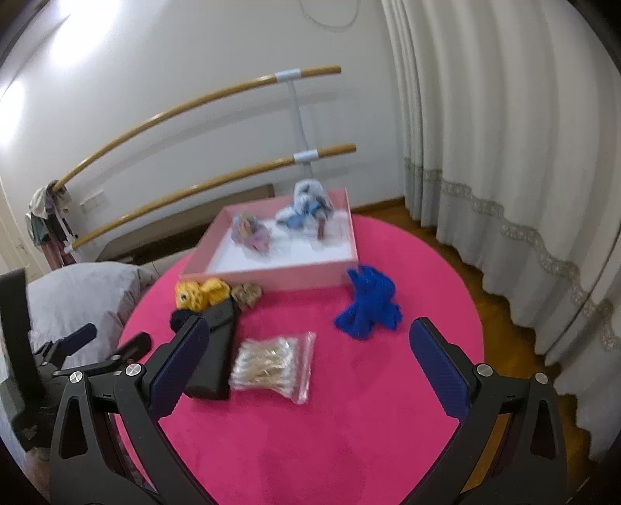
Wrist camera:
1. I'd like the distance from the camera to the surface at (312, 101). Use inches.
Estimated at 50.9 in.
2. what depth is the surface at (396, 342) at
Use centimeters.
I'd estimate 24.5 cm.
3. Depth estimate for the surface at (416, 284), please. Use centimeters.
Looks like 30.6 cm.
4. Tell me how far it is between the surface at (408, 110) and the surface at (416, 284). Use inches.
Approximately 54.1 in.
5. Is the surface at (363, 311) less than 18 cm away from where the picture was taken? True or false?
false
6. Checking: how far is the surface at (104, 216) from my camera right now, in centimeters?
Roughly 136.5 cm from the viewpoint.
